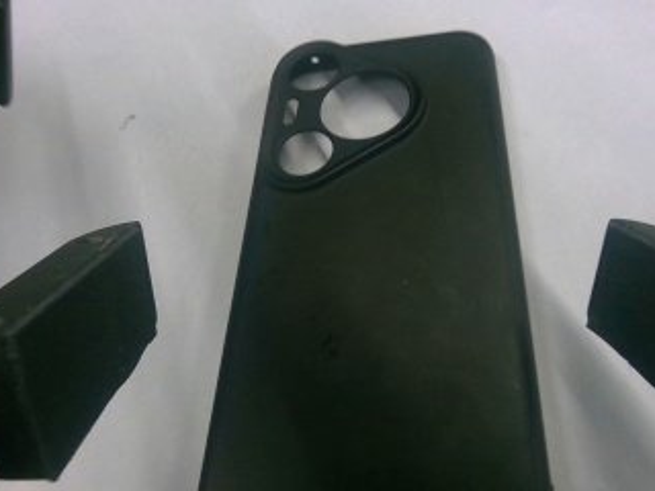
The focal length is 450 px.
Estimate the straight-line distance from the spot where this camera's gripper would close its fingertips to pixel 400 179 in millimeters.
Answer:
32

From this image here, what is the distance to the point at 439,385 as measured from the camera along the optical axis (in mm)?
100

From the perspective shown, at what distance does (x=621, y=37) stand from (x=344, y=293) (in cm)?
13.0

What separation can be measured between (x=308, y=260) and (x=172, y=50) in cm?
13.6

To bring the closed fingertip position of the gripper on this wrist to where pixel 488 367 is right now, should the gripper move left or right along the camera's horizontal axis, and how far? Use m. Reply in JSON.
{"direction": "right", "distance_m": 0.025}

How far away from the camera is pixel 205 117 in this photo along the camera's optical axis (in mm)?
175

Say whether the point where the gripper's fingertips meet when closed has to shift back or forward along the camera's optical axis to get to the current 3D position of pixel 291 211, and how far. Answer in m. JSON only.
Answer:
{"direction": "forward", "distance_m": 0.019}

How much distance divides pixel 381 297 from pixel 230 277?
5.1 centimetres

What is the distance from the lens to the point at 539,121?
139mm

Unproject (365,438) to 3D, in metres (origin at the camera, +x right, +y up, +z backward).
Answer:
(0.009, -0.043, -0.099)

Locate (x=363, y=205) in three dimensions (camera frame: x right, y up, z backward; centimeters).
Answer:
(1.0, 1.1, -12.7)

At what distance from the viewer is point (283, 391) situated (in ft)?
0.35

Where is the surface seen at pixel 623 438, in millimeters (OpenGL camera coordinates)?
(65, -43, -95)

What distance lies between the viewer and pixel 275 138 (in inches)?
5.64

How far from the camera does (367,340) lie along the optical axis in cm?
10.9

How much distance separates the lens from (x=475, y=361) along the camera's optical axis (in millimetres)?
101

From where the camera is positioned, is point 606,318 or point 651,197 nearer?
point 606,318

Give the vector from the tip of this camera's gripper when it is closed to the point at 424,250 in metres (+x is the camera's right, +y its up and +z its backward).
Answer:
(0.014, 0.005, -0.004)

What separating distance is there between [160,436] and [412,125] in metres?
0.11

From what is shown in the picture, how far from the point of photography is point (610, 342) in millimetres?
83

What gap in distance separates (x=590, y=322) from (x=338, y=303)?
57 millimetres

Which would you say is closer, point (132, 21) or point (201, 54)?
point (201, 54)

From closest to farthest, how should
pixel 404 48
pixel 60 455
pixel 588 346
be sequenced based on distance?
pixel 60 455, pixel 588 346, pixel 404 48

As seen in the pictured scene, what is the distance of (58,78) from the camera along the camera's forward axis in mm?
210

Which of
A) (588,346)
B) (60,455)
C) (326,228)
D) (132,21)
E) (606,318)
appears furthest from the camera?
(132,21)

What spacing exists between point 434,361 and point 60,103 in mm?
197

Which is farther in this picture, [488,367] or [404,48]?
[404,48]
